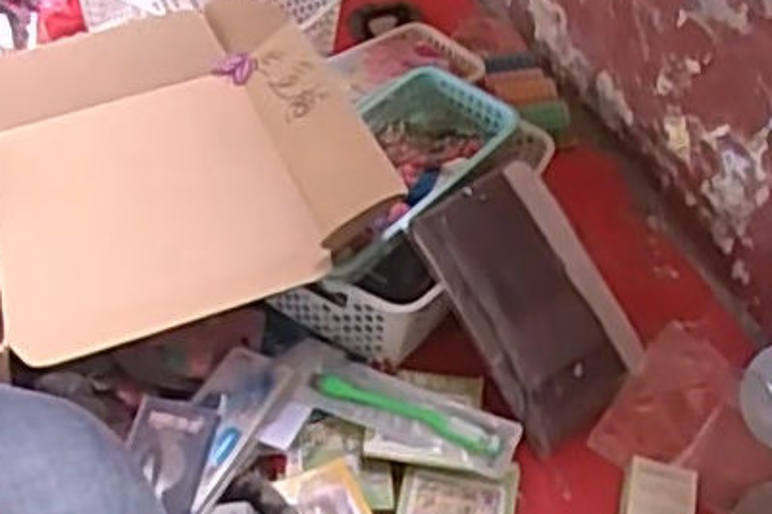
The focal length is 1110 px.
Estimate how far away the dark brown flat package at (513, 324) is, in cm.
95.2
